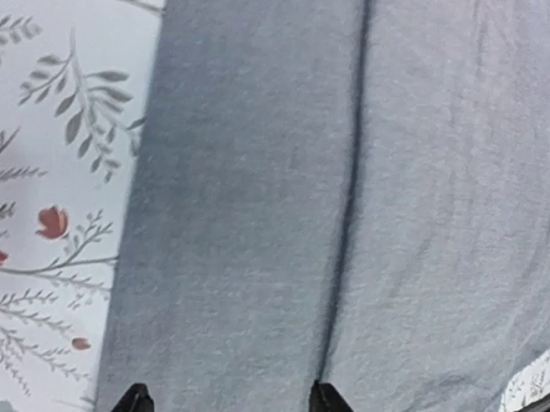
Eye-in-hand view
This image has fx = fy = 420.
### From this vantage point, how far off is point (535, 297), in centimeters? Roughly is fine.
34

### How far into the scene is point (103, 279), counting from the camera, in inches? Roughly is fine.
6

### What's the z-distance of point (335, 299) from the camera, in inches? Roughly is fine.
8

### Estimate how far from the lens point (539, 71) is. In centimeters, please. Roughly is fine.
28

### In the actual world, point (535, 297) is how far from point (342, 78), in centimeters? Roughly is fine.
30

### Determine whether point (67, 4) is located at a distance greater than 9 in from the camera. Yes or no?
no

